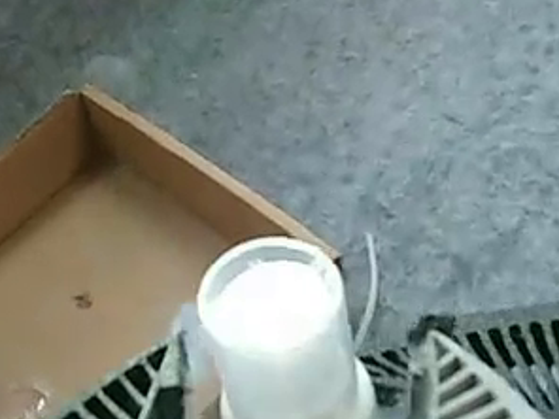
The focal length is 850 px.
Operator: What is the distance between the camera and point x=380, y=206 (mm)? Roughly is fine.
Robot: 373 mm
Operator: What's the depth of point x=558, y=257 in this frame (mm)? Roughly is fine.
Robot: 347 mm
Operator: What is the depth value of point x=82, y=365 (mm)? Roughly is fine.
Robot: 346 mm
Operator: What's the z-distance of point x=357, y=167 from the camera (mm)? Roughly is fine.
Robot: 387 mm
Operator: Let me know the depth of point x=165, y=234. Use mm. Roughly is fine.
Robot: 379 mm
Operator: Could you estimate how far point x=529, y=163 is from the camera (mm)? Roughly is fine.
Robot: 375 mm
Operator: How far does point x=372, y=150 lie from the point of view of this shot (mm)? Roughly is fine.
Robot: 391 mm
